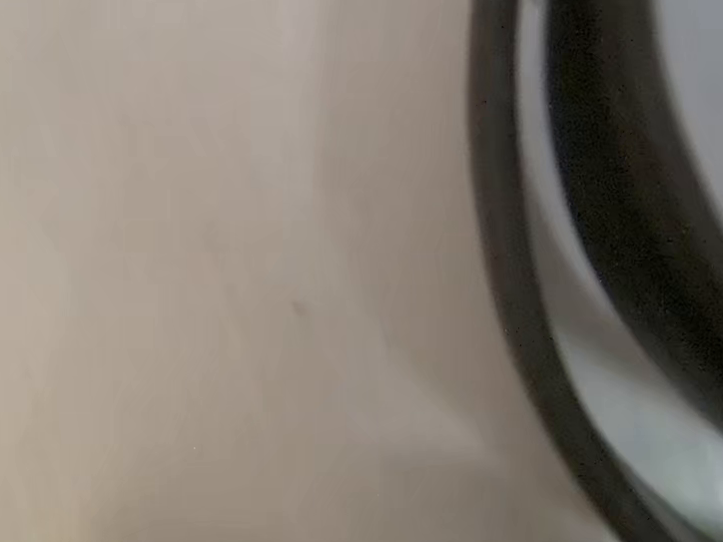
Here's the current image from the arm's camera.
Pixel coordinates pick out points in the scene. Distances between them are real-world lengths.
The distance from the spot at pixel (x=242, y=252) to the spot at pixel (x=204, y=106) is 22 mm.
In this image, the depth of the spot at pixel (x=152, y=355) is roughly 104 mm.
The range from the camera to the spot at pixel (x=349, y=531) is 102 mm.
